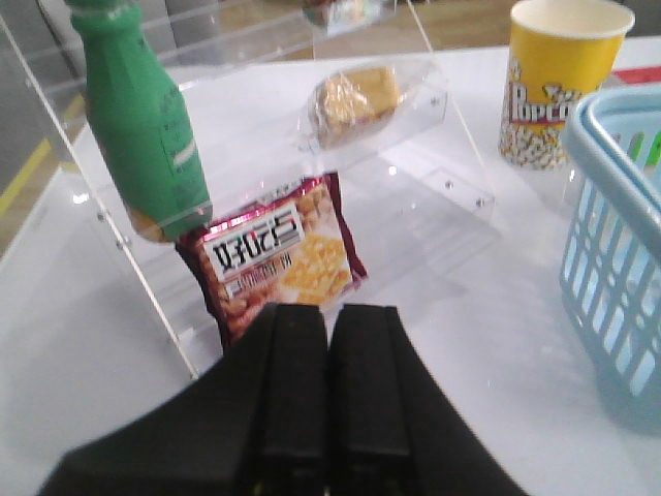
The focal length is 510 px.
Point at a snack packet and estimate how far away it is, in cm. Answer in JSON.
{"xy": [283, 248], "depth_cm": 40.4}
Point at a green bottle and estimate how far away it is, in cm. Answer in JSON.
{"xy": [138, 119], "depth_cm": 33.2}
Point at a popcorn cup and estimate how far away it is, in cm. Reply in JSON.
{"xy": [565, 41], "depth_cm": 48.7}
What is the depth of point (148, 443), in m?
0.07
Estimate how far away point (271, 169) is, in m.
0.64
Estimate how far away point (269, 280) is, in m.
0.40
